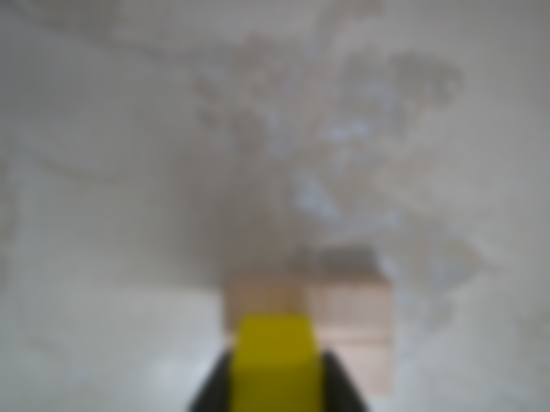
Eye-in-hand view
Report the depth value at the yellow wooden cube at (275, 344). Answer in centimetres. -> approximately 9.5 cm
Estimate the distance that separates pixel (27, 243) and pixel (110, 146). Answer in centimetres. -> approximately 5.9 cm
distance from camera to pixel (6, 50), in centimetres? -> approximately 11.6 cm
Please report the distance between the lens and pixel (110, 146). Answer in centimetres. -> approximately 12.0 cm
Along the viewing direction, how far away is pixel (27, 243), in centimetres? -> approximately 12.4 cm
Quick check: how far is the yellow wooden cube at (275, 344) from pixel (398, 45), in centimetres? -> approximately 13.4 cm
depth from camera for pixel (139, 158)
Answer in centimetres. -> approximately 12.1 cm
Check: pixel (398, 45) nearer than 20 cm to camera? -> yes
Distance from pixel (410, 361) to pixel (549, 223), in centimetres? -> approximately 9.6 cm
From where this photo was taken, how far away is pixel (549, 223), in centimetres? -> approximately 12.7 cm
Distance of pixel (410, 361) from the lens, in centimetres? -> approximately 13.3 cm
